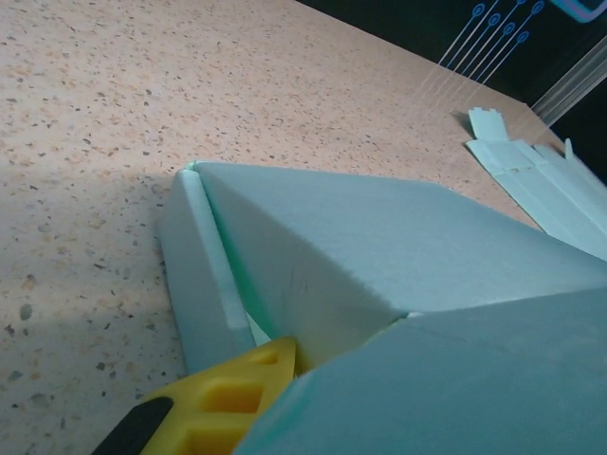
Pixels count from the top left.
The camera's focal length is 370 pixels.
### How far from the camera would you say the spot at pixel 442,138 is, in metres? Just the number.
0.379

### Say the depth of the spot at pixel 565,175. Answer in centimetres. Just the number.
50.1

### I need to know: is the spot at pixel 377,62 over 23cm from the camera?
yes

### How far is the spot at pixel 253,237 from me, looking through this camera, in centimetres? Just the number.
10.4

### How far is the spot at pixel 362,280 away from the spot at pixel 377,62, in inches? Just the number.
16.8

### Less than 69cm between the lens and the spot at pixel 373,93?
yes

